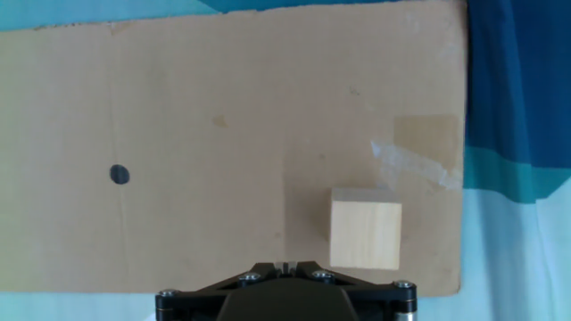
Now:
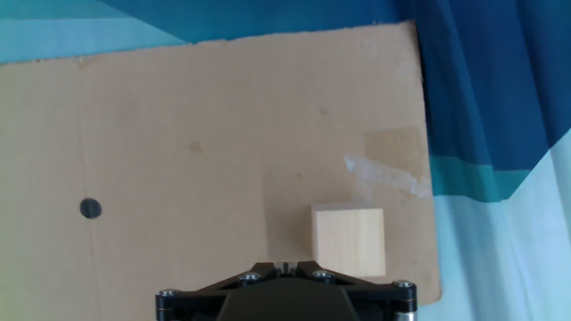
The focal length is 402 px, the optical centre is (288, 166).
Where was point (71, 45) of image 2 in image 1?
[104, 14]
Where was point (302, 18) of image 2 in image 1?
out of view
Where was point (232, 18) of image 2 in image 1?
out of view
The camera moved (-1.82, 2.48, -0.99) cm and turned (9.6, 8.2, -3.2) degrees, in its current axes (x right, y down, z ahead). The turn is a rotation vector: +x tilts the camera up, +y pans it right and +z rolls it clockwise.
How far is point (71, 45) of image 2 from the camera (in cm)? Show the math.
In image 1: (104, 14)
Lens distortion: small
Without the rotation = (104, 14) rotated by (-9.6, -8.2, 3.2) degrees = (48, 67)
Shift in x = 48 - 71 = -23 px
Pixels from centre = 48 - 288 = -240 px
Depth = (focal length * move right - pixels from centre * move ahead) / shift = (402 * (-1.82) - (-240) * (-0.99)) / (-23) = (-731.64 - 237.6) / (-23) = -969.24 / (-23) = 42.1 cm
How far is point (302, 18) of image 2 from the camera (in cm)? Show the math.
In image 1: out of view, so can't triangulate
Depth ~ 42.7 cm
